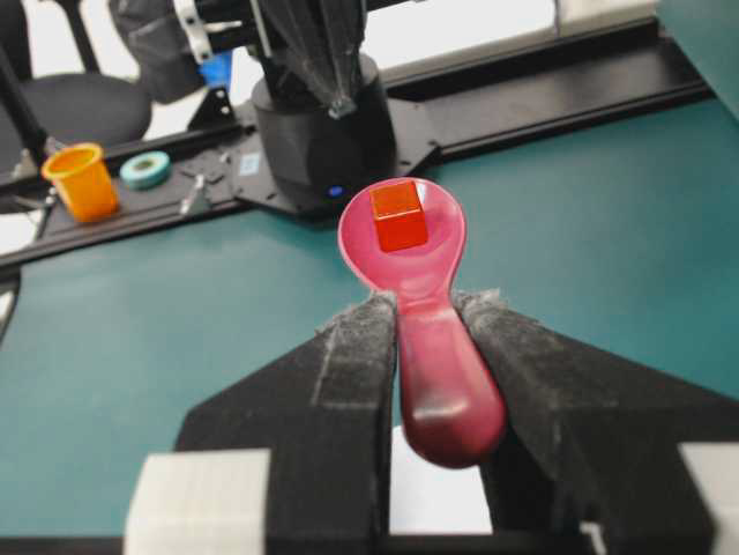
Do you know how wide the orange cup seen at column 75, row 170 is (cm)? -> 5.0 cm
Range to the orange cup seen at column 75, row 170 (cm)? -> 71.4 cm
